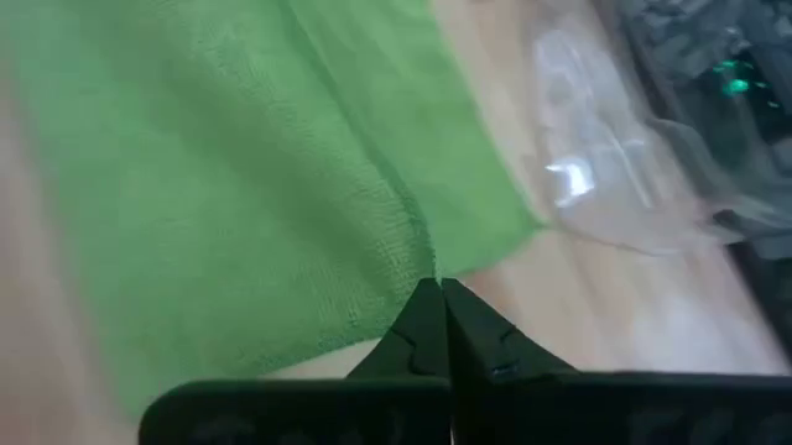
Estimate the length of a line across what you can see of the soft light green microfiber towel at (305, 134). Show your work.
Real size: about 25.8 cm
Edges: (52, 213), (465, 85)
Size in pixels = sqrt((465 - 52)^2 + (213 - 85)^2) = 432 px
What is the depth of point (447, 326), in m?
0.082
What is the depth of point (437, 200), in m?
0.255
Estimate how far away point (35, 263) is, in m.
0.151
